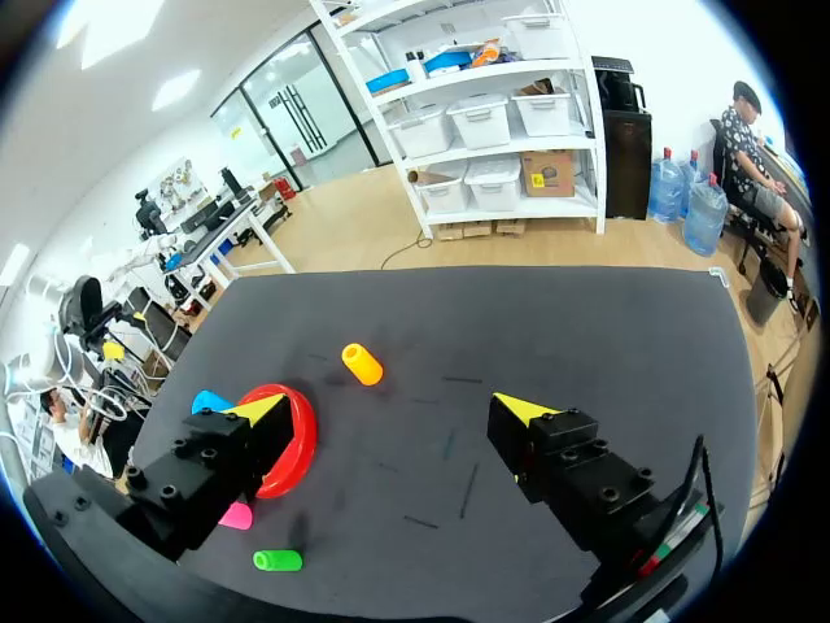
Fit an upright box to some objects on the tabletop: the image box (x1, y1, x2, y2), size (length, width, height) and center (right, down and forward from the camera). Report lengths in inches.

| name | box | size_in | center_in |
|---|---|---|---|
| orange plastic cup | [342, 344, 384, 385] | [1.1, 1.1, 2.1] | [-2.3, 2.6, 12.7] |

